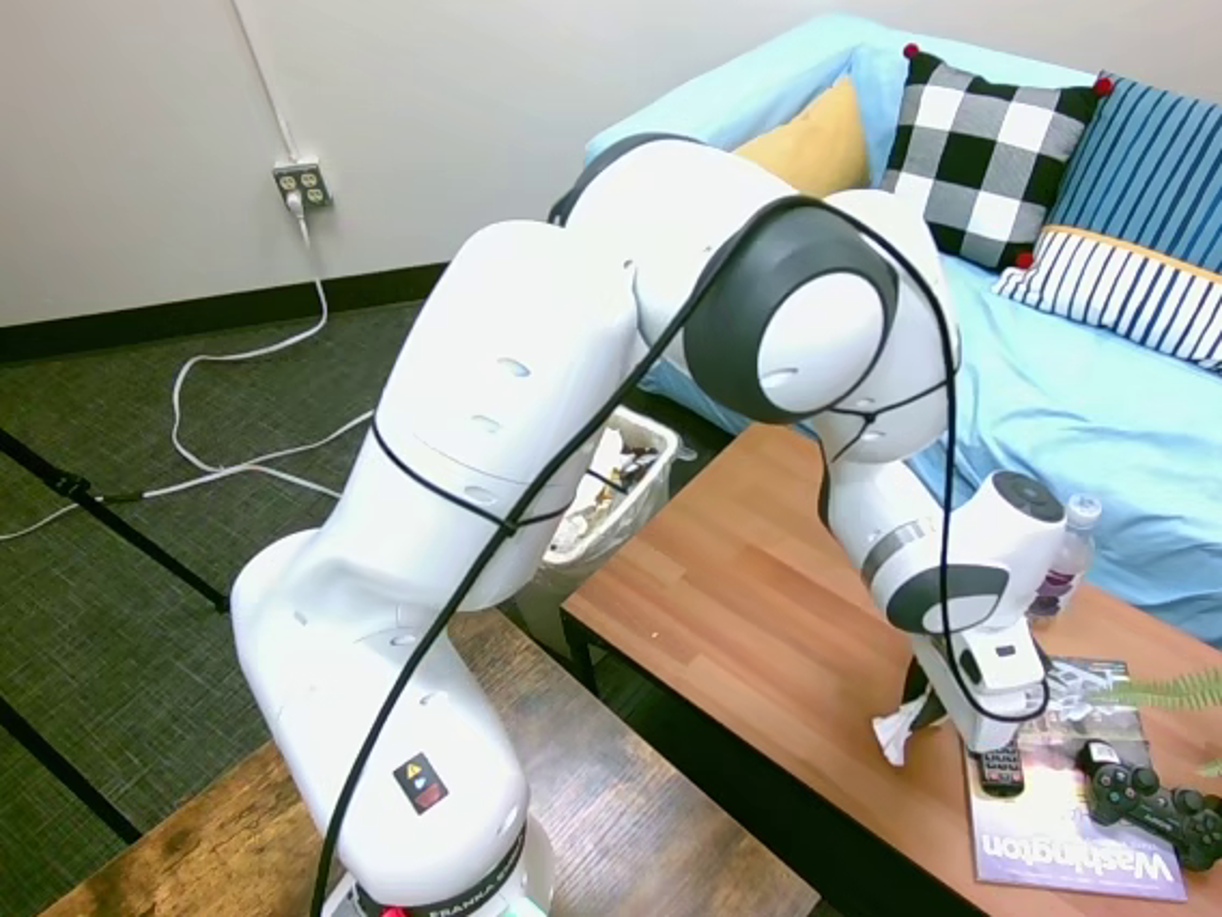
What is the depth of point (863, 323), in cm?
37.1
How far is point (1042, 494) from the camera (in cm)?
69.5
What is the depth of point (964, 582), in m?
0.671
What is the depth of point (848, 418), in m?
0.517
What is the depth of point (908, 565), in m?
0.679
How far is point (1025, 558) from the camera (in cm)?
70.3
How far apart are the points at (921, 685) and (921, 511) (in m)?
0.280
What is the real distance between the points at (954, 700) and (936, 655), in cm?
4.7
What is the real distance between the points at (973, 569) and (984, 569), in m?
0.011
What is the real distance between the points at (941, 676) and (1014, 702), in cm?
8.9
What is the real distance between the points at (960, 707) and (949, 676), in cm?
3.0
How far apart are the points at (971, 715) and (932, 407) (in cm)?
40.6
